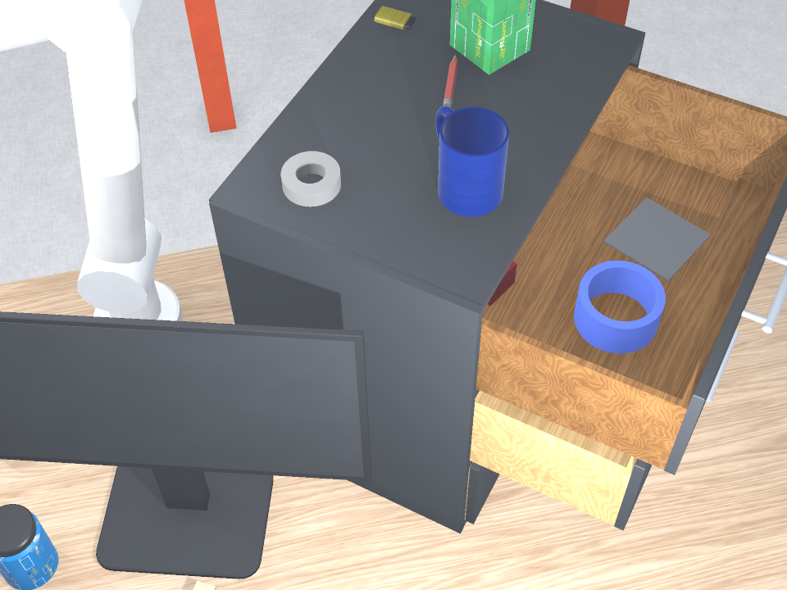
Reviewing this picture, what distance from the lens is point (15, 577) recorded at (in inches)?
56.00

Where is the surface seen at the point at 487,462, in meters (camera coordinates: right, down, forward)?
(0.114, 0.203, 1.356)

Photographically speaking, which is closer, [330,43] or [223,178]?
[223,178]

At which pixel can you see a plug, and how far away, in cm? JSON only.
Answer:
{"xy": [394, 18], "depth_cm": 135.7}

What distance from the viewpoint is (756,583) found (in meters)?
1.46

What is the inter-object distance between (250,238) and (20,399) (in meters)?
0.34

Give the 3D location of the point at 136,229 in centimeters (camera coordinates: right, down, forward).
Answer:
(-34.5, -8.7, 150.3)

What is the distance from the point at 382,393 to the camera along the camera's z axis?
131.9cm

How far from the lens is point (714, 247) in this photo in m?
1.36

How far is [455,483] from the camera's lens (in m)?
1.40

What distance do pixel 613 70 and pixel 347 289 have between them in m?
0.42

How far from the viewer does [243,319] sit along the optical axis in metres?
1.35

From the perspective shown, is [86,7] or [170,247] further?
[170,247]

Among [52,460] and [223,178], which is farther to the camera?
[223,178]

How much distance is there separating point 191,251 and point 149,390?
57.6cm

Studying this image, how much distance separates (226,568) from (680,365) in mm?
643

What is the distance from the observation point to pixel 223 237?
1231 millimetres

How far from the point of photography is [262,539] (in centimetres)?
149.2
